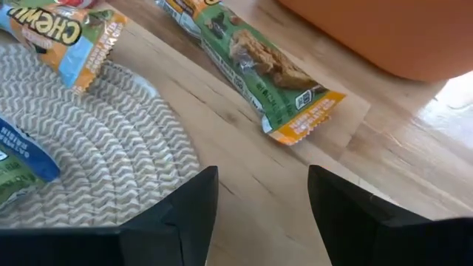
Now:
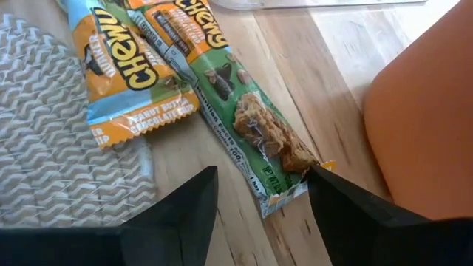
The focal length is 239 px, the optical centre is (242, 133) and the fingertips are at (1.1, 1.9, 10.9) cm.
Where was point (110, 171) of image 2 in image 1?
[128, 103]
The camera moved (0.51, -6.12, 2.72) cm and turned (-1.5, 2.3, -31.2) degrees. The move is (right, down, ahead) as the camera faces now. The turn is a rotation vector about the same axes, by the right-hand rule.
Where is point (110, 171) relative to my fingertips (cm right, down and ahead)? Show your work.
In image 1: (128, 103)
Lens distortion: small
Without the rotation = (128, 103) rotated by (1.5, -2.3, 31.2) degrees = (150, 38)
Disparity in y = 38 − 171 = -133 px
Pixels from centre = 38 − 133 = -95 px
Depth = (focal length × move down − pixels from centre × move ahead) ÷ disparity = (239 × (-6.12) − (-95) × 2.72) ÷ (-133) = (-1462.68 − (-258.4)) ÷ (-133) = -1204.28 ÷ (-133) = 9.1 cm
Right of the camera = (x − centre x) × depth ÷ focal length = (110 − 242) × 9.1 ÷ 239 = -5.0 cm
Down from the camera = (y − centre y) × depth ÷ focal length = (171 − 133) × 9.1 ÷ 239 = 1.4 cm
From the fingertips = (right, down, depth) − fingertips = (-5.0, 1.4, 9.1) − (1.1, 1.9, 10.9) = (-6.1, -0.5, -1.8) cm
Between the fingers? no
